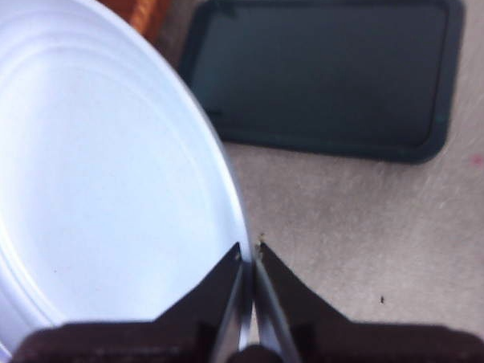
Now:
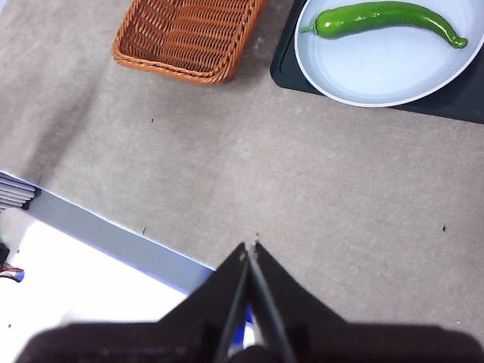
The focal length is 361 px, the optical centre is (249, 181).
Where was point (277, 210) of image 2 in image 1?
hidden
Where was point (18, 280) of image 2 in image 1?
out of view
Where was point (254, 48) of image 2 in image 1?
hidden
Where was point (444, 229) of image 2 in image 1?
[382, 300]
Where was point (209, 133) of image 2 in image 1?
hidden
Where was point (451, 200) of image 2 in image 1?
[386, 262]
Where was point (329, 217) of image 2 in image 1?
hidden
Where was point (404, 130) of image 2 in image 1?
[324, 178]
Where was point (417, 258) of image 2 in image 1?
hidden
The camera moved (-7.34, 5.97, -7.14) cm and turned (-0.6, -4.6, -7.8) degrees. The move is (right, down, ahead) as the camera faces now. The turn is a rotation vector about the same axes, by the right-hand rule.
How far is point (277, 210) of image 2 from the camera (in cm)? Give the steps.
In image 1: hidden, so can't triangulate
Depth by eye: about 41.5 cm
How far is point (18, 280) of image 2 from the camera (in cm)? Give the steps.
In image 1: out of view, so can't triangulate
Depth by eye: about 53.7 cm
